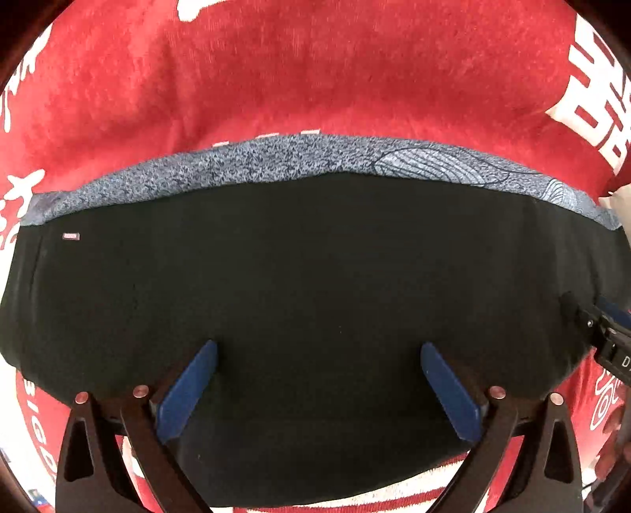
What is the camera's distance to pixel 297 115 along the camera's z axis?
142mm

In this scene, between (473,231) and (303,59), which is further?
(473,231)

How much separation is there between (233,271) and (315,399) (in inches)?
3.22

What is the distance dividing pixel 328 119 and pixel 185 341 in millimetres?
169

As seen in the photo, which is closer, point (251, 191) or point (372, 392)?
point (372, 392)

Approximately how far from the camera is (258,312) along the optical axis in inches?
4.93

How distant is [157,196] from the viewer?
0.14 meters

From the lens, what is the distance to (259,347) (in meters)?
0.12

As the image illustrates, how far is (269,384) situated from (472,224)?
0.511 ft

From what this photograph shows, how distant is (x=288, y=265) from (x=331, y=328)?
0.04 m

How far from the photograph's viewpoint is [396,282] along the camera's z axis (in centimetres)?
12.7

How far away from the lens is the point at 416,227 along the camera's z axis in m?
0.14

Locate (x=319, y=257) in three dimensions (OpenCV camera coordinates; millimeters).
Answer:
(0, -7, 132)

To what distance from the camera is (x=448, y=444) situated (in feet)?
0.32

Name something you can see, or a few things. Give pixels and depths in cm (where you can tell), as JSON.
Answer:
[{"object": "blue-grey patterned cloth", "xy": [276, 162]}, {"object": "red blanket", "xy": [296, 71], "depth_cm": 10.9}]

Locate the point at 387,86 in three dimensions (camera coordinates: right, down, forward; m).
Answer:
(0.043, -0.116, 0.118)

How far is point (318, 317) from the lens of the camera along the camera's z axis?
12.4 centimetres
